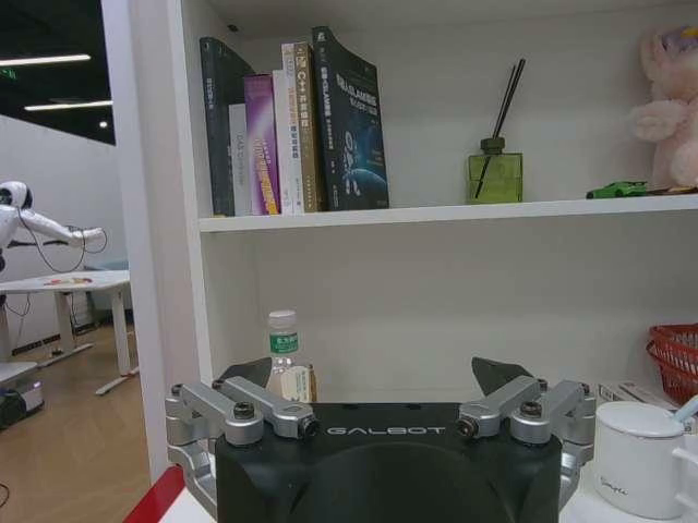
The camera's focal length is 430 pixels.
Q1. Taking depth into account, what's the distance between the surface at x=433, y=328 and the surface at x=285, y=38?
A1. 58.2 centimetres.

Q2. Give me the depth of the surface at x=433, y=328.
A2. 82.1 centimetres.

Q3. What distance is the surface at x=404, y=133 from the camera at?
A3. 78.0 centimetres.

